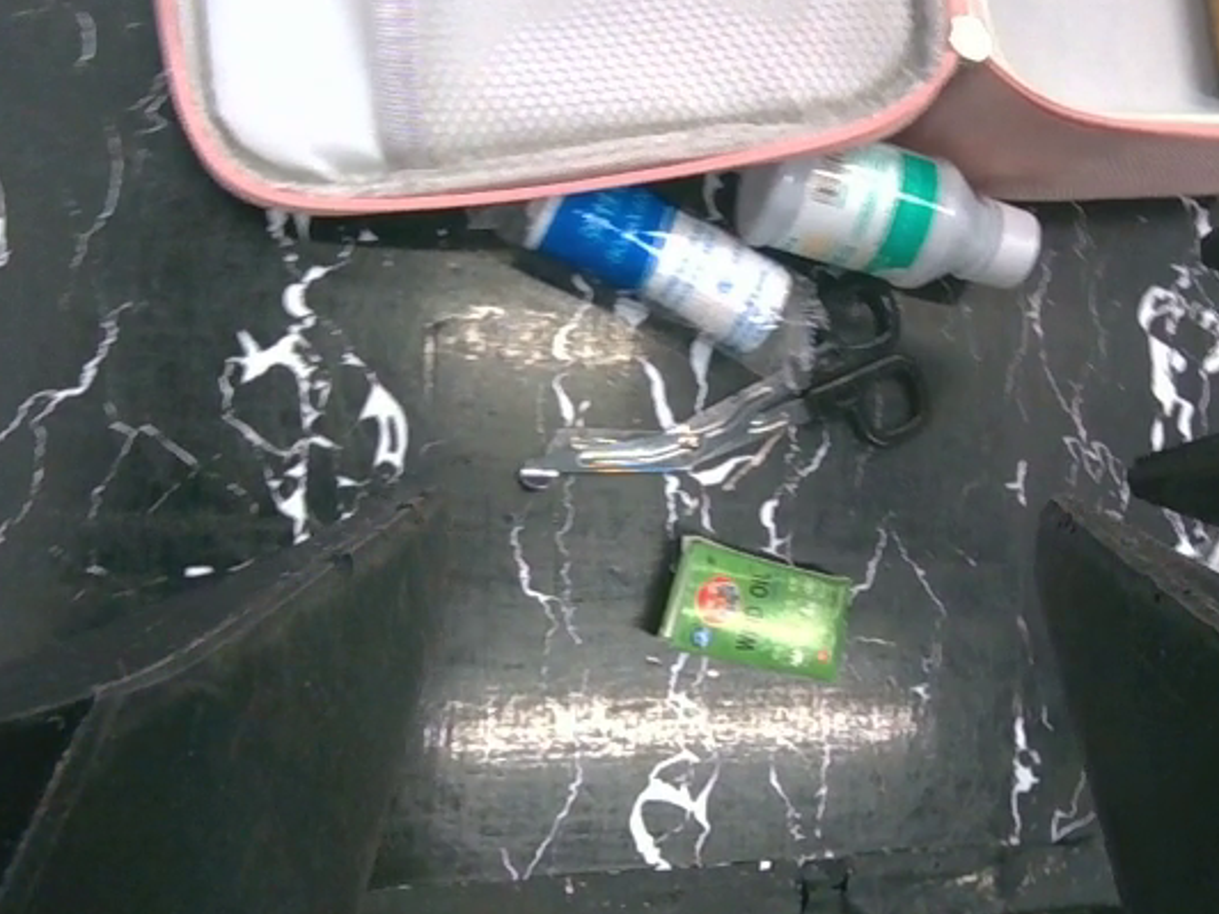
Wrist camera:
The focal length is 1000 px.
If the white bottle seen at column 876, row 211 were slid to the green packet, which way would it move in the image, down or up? down
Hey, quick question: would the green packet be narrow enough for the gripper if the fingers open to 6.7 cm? Yes.
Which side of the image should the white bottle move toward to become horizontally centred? left
